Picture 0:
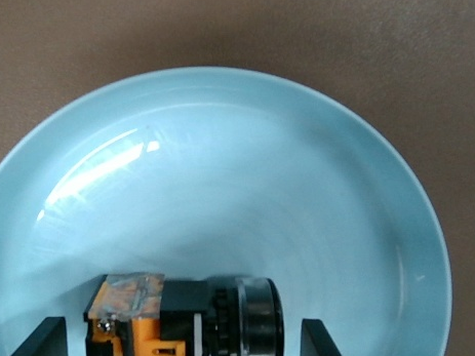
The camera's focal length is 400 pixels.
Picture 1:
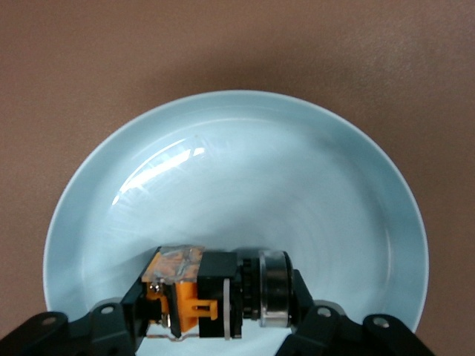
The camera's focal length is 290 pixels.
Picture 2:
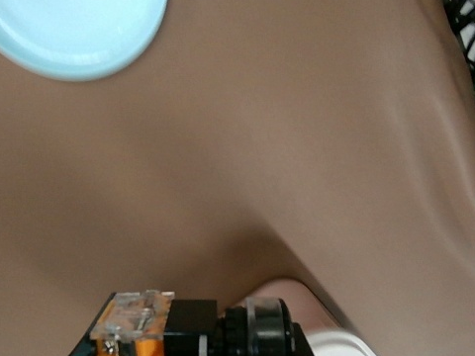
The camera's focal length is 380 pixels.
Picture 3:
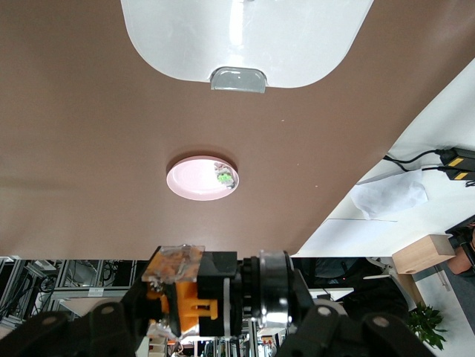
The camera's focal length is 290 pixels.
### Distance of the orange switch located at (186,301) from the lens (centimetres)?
11.8cm

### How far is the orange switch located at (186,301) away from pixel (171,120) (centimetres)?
50.7cm

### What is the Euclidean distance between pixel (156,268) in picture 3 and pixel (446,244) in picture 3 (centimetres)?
144.2cm

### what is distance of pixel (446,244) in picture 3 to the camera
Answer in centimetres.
121.6cm

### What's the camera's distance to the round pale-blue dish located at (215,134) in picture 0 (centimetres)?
14.3cm

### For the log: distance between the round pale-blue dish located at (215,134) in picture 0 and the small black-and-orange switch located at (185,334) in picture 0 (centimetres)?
6.9cm

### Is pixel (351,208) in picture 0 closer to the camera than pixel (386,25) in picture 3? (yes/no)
yes

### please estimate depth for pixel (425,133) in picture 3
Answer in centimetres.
67.1cm

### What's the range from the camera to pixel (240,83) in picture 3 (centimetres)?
33.2cm

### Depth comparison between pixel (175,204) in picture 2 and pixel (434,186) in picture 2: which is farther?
pixel (434,186) in picture 2

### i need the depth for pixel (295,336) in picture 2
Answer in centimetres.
13.8cm

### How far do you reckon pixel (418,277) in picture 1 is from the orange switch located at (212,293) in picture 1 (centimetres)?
10.3cm

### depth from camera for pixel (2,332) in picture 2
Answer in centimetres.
47.0cm

